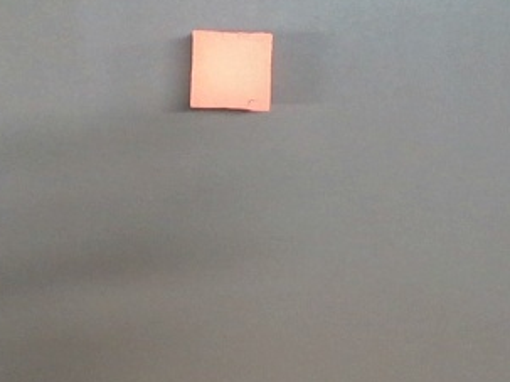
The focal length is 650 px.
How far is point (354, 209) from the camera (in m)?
0.599
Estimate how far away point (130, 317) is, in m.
0.636
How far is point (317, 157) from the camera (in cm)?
58.6
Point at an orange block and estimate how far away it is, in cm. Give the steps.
Location: (229, 61)
Endpoints: (193, 69), (270, 72)
Span in the image = √((270 - 193)² + (72 - 69)²) = 77 px
Actual span ≈ 6.6 cm
Distance = focal length × actual span / span in the image = 650 × 6.6 / 77 = 55.7 cm
